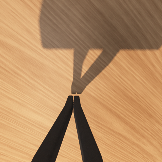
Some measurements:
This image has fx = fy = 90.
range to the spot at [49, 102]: 0.15 metres.
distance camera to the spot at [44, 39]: 0.12 metres.
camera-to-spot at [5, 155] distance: 0.20 metres.
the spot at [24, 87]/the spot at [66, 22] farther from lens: The spot at [24, 87].
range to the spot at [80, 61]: 0.13 metres.
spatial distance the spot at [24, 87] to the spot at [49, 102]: 0.04 metres.
